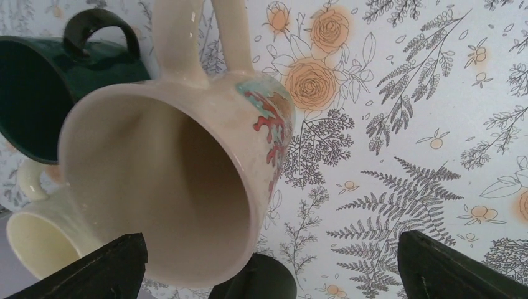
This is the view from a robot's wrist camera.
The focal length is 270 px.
Q1. Answer true or false: the cream mug at (38, 243) is to the right of the patterned mug at (187, 175).
A1. false

Q2. If a crop box centered on the cream mug at (38, 243) were slid until it was centered on the patterned mug at (187, 175), would it slide right or left?
A2. right

Q3. Would tapping the dark green mug at (38, 94) from the right move it closer to the middle of the image?
A3. no

Q4. Which direction should the cream mug at (38, 243) be pushed, away from the camera or toward the camera, so it ends up the same distance from the lens as the patterned mug at (187, 175)?
A4. toward the camera

